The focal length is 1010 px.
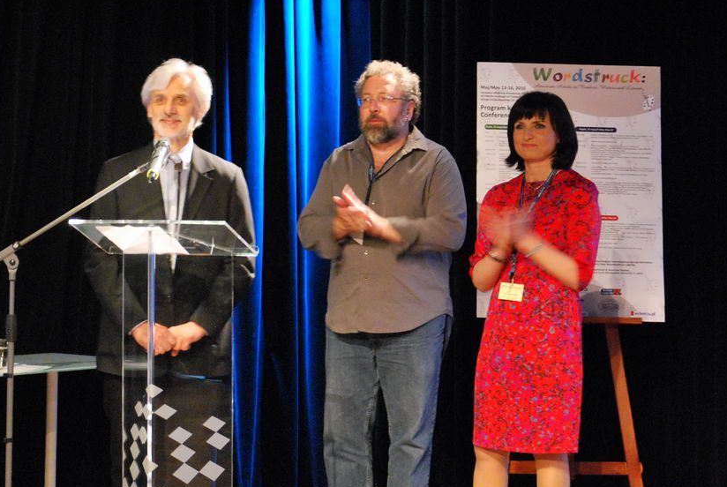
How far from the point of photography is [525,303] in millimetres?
3314

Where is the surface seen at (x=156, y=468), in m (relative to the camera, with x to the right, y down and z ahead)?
(-0.57, 0.62, 2.75)

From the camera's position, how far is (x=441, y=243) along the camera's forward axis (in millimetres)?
3613

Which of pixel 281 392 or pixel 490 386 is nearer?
pixel 490 386

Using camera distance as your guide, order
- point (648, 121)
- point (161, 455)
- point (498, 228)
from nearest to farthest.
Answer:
point (161, 455), point (498, 228), point (648, 121)

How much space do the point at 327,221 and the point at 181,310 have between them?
104 centimetres

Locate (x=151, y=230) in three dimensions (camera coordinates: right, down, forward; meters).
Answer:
(-0.58, -0.03, 2.75)

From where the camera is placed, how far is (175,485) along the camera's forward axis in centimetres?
274

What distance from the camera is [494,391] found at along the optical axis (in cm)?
334

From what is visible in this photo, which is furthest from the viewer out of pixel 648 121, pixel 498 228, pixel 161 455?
pixel 648 121

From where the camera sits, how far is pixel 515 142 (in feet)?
11.3

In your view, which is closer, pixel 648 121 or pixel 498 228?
pixel 498 228

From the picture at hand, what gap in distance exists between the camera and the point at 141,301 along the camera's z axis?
2806mm

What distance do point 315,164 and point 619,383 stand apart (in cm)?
178

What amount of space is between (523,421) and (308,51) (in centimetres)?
232

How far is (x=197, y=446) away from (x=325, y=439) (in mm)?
1057

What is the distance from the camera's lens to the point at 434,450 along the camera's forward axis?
4.92m

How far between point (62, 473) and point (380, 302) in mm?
1520

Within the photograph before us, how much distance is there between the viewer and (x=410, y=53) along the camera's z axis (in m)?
5.07

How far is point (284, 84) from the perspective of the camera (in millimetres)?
4702

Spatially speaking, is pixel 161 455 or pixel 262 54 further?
pixel 262 54

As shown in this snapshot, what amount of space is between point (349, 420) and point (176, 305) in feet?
3.84

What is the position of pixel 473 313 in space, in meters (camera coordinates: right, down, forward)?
(0.53, 0.34, 4.87)
